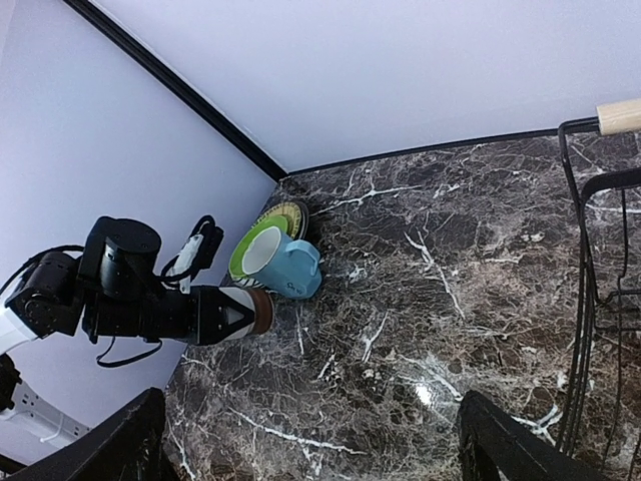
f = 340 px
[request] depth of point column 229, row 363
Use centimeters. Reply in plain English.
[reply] Point column 229, row 363 has a depth from the camera of 59.1 cm.
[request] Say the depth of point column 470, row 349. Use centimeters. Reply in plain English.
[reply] The distance from the camera to point column 470, row 349 comes out to 32.2 cm.
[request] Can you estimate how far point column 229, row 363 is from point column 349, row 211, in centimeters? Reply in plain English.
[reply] Going straight from point column 349, row 211 to point column 229, row 363 covers 35.1 cm.
